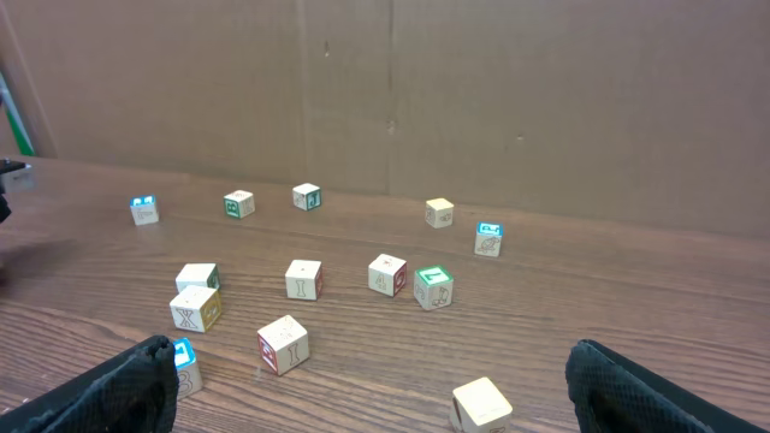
Is the white cube at 284,348 left or right of the gripper, and by how much? Answer: left: 7.8 centimetres
Question for the scene: gripper goes 8 centimetres ahead in its facing direction — is the white cube at 284,348 still beyond it? Answer: yes
